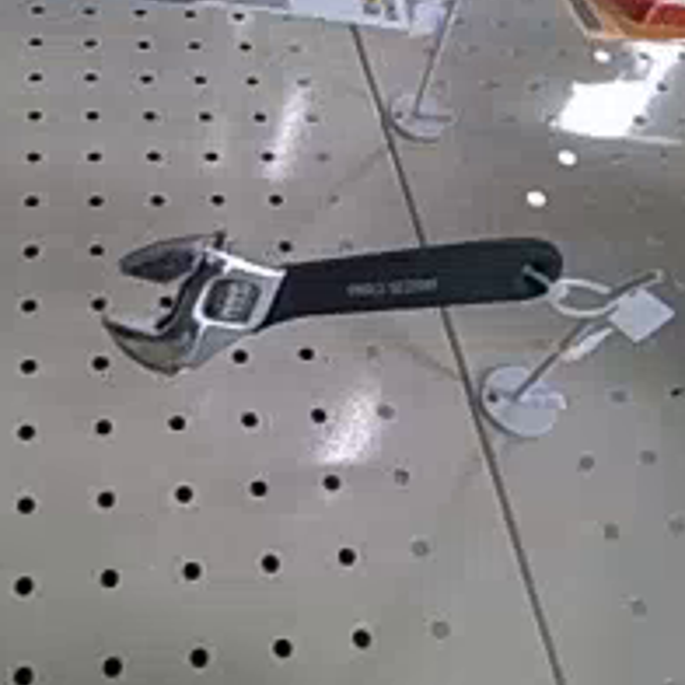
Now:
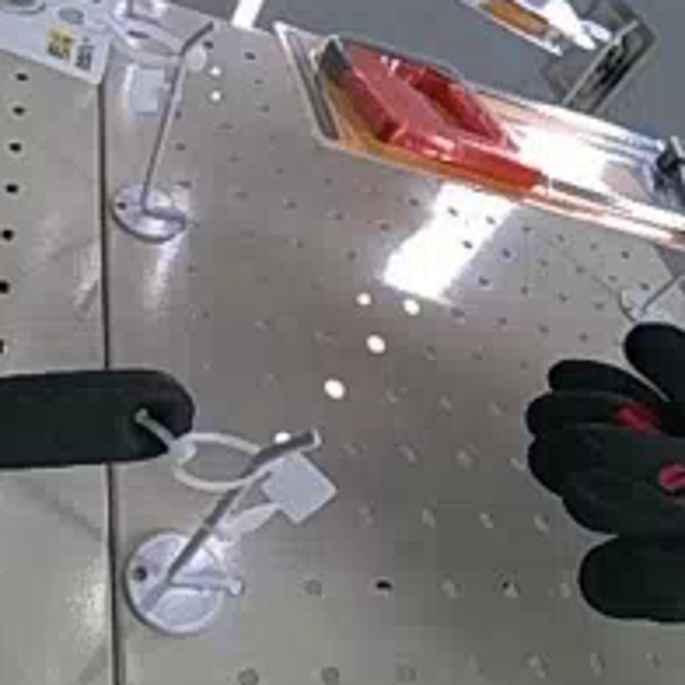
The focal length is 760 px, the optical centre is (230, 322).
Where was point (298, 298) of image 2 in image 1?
[559, 168]
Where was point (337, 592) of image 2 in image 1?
[639, 399]
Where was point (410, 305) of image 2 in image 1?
[659, 156]
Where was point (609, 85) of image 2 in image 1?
out of view
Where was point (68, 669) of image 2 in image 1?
[459, 464]
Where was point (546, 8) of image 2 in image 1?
out of view
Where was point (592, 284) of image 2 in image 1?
out of view
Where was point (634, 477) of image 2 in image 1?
out of view
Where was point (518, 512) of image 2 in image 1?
out of view
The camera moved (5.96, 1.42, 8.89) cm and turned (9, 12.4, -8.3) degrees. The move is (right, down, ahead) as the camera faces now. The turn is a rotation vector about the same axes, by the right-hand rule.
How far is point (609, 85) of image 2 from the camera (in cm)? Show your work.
In image 1: out of view, so can't triangulate
Depth ≈ 193.8 cm
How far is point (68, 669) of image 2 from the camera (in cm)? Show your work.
In image 1: (459, 464)
Lens distortion: small
Corrected for the turn = (459, 464) rotated by (-9, -12.4, 8.3) degrees = (263, 605)
Parallax in x = 263 − 68 = 195 px
Pixels from centre = 263 − 230 = 33 px
Depth = (focal length × move right − pixels from centre × move ahead) / parallax = (760 × 5.96 − 33 × 8.89) / 195 = (4529.6 − 293.37) / 195 = 4236.23 / 195 = 21.7 cm
